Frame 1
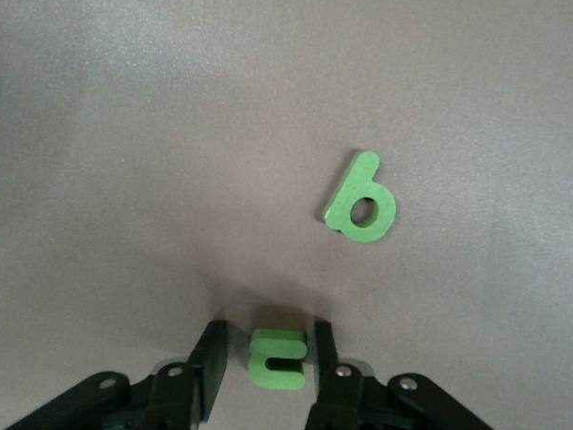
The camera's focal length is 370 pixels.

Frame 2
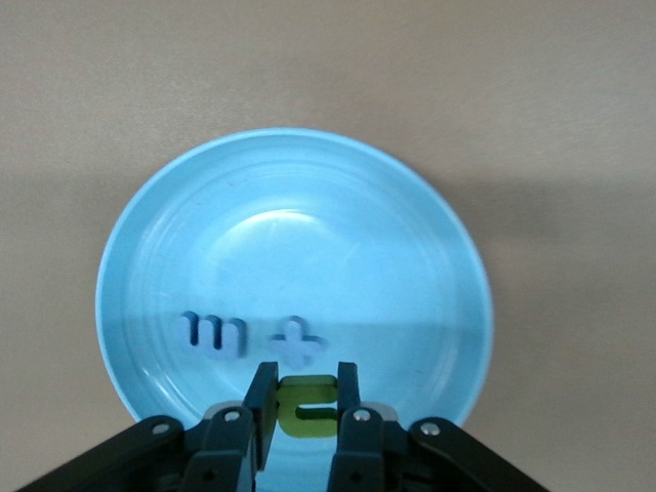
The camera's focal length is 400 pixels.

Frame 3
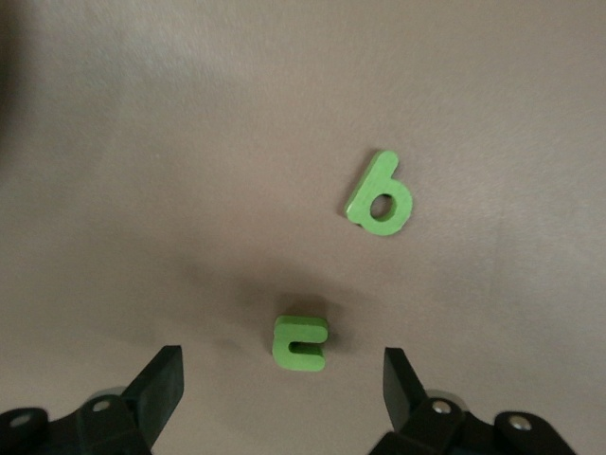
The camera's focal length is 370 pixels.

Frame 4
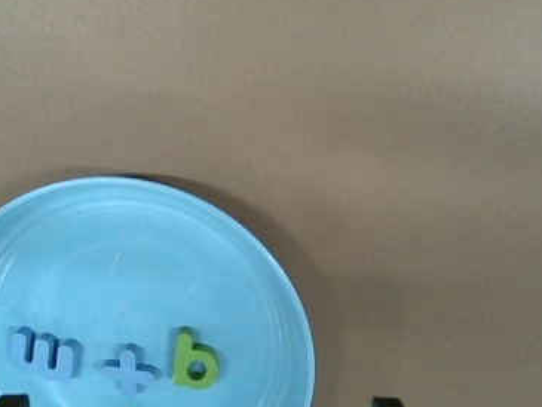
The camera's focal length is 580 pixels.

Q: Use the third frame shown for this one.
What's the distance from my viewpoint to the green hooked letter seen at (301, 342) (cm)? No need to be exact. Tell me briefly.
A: 17 centimetres from the camera.
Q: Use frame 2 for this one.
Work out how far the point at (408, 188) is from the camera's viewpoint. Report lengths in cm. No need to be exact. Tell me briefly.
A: I'd estimate 18 centimetres.
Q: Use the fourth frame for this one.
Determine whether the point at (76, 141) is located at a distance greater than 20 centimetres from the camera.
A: Yes
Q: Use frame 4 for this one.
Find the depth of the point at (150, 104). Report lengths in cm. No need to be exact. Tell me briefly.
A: The point at (150, 104) sits about 29 centimetres away.
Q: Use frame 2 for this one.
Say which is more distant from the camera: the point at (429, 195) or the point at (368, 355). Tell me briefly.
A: The point at (368, 355) sits farther back.
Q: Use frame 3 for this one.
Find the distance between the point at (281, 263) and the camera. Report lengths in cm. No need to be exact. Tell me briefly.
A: Around 16 centimetres.
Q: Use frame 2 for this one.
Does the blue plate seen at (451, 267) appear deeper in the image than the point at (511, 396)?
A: No
